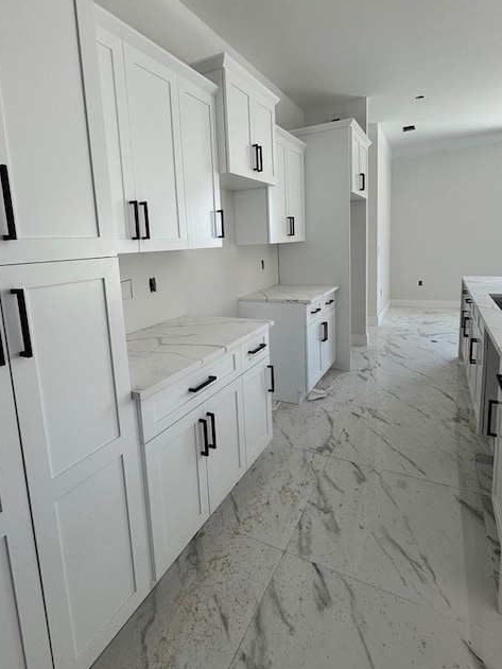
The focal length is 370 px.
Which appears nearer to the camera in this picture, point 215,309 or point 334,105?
point 215,309

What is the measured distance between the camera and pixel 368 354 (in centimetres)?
462

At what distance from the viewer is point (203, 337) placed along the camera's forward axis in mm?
1989

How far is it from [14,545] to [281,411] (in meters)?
2.39

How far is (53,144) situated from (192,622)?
5.78 ft

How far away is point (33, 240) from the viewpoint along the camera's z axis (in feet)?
3.05

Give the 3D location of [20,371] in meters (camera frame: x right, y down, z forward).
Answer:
(-0.60, 0.09, 0.95)

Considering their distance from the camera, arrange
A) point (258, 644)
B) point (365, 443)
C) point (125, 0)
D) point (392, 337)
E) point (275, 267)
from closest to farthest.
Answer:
point (258, 644)
point (125, 0)
point (365, 443)
point (275, 267)
point (392, 337)

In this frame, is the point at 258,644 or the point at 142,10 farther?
the point at 142,10

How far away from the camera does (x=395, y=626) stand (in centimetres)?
155

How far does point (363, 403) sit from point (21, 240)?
299 cm

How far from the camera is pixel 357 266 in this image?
14.5 ft

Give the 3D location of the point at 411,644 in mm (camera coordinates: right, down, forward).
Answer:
(560, 1084, 1488)

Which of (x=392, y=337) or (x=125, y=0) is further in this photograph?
(x=392, y=337)

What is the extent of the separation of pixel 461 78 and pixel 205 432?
452cm

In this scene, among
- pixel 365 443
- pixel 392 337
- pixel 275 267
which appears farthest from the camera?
pixel 392 337

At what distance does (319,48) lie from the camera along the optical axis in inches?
114

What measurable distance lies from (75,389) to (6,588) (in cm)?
51

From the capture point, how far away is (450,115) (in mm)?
5027

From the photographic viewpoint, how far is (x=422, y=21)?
8.71 feet

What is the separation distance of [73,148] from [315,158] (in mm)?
3141

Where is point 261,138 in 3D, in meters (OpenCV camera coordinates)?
(0.07, -1.43, 2.53)

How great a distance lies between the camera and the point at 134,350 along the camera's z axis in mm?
1800
